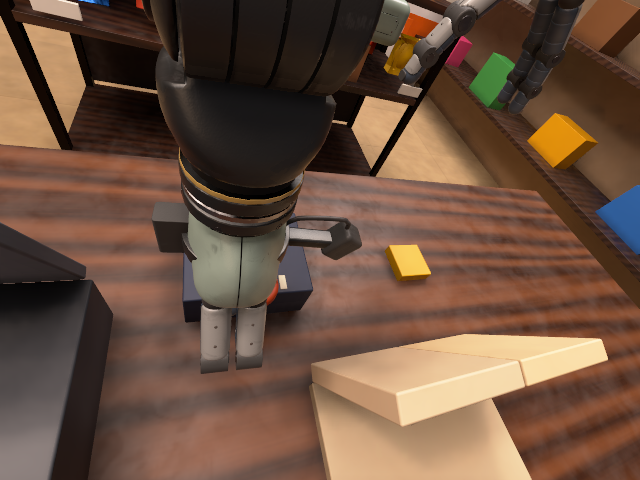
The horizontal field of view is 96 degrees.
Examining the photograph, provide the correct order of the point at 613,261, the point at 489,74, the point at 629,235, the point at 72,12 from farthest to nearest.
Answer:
1. the point at 489,74
2. the point at 613,261
3. the point at 629,235
4. the point at 72,12

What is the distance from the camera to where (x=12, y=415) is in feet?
0.616

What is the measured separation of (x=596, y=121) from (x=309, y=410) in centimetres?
264.1

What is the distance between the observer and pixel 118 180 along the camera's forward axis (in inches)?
16.19

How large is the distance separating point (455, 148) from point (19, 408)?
3089 millimetres

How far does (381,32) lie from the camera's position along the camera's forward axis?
66.4 cm

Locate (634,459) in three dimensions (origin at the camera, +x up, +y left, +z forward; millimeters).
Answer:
(-313, -448, 409)

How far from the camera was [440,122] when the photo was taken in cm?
297.1

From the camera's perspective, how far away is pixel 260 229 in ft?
0.460

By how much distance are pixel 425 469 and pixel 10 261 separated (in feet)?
1.306

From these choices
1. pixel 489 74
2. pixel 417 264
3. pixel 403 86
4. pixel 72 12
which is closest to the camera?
pixel 417 264

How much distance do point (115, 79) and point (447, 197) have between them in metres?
1.822

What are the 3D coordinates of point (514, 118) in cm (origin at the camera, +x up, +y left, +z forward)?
(95.0, -152.1, 224.1)

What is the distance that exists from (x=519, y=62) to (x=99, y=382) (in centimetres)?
53.4

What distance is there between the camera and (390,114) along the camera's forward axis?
2706 mm

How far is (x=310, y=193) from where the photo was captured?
52.2 centimetres

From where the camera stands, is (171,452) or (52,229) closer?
(171,452)

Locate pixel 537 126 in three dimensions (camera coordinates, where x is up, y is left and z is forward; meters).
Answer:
(0.891, -1.706, 2.248)

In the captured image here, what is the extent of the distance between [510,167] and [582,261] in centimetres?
213.7

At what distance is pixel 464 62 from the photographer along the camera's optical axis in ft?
9.157

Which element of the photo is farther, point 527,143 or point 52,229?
point 527,143

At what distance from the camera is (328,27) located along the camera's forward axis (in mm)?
76

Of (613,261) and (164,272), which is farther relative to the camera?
(613,261)
